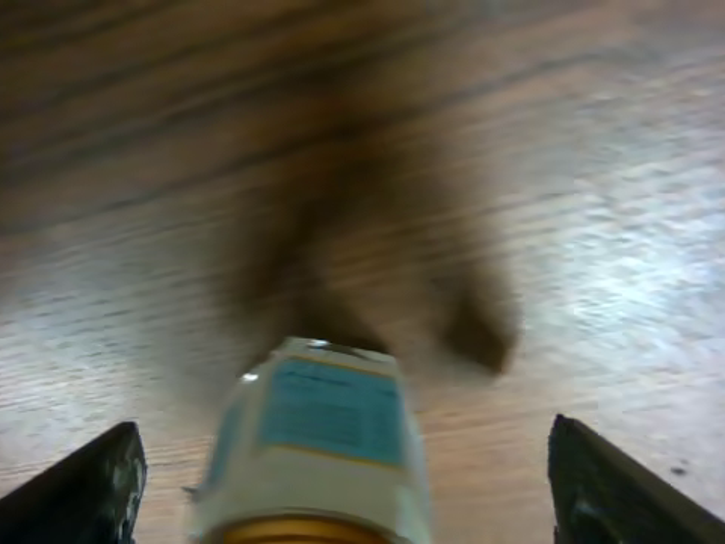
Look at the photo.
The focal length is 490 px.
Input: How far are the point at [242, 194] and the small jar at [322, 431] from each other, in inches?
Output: Approximately 1.7in
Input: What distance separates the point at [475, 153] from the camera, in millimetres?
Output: Approximately 85mm
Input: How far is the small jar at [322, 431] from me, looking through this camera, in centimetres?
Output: Approximately 8.2cm
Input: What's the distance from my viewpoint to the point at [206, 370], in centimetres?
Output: Approximately 11.0cm
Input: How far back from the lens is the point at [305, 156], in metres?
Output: Approximately 0.085m
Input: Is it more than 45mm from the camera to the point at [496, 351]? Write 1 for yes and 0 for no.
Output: 1
